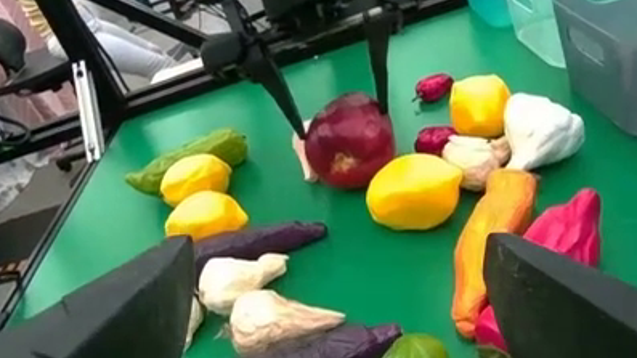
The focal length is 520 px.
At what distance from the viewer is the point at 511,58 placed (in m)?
0.56

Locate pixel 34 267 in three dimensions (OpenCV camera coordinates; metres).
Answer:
(-0.294, 0.091, 0.522)

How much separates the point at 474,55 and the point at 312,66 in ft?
0.74

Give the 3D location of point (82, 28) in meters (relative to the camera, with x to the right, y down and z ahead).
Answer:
(-0.346, -0.221, 0.739)

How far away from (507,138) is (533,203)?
0.261ft

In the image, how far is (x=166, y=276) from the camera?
84 millimetres

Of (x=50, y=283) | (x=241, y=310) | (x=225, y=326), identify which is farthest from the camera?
(x=50, y=283)

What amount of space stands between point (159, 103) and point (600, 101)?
605 mm

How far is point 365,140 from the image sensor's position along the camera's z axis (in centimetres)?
42.6

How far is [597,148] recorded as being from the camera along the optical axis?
0.40 metres

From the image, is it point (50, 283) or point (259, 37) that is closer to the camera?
point (259, 37)

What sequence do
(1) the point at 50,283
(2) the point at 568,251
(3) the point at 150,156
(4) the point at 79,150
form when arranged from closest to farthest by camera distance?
(2) the point at 568,251 → (1) the point at 50,283 → (3) the point at 150,156 → (4) the point at 79,150

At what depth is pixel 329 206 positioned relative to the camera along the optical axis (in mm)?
447

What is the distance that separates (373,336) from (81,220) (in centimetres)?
40.4

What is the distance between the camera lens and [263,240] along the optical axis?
40.1 centimetres

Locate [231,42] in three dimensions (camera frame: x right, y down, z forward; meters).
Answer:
(-0.071, -0.111, 0.419)

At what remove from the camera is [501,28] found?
0.63 metres

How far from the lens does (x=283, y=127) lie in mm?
597

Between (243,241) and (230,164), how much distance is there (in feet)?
0.53

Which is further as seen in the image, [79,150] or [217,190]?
[79,150]

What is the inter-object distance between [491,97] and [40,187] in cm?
346.5

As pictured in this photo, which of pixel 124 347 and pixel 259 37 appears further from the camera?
pixel 259 37

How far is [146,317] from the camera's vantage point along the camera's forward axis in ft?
0.25
